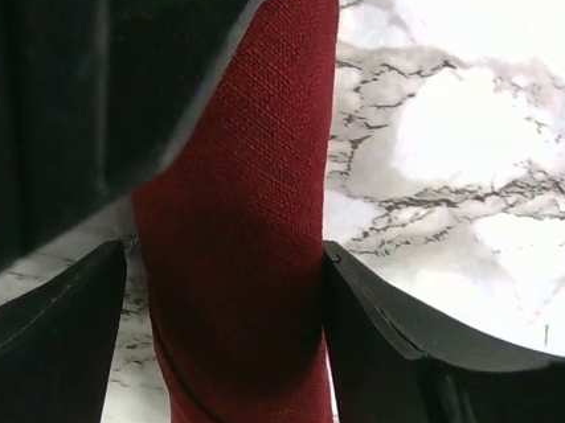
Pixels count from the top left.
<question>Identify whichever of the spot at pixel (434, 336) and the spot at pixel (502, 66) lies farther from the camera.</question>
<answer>the spot at pixel (502, 66)</answer>
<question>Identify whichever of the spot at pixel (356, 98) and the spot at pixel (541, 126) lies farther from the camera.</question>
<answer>the spot at pixel (541, 126)</answer>
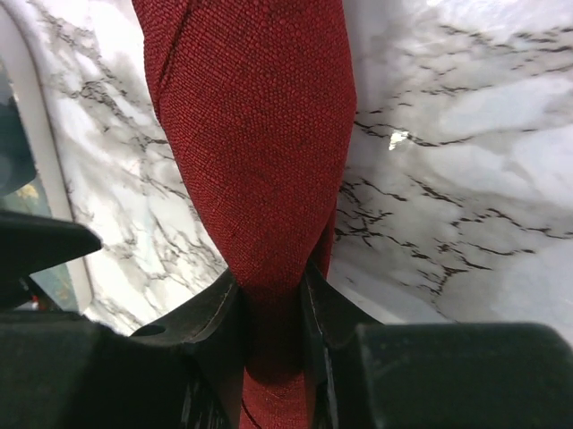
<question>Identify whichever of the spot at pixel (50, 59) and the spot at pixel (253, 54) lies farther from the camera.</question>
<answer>the spot at pixel (50, 59)</answer>
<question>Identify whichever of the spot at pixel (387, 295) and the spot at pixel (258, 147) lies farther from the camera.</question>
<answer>the spot at pixel (387, 295)</answer>
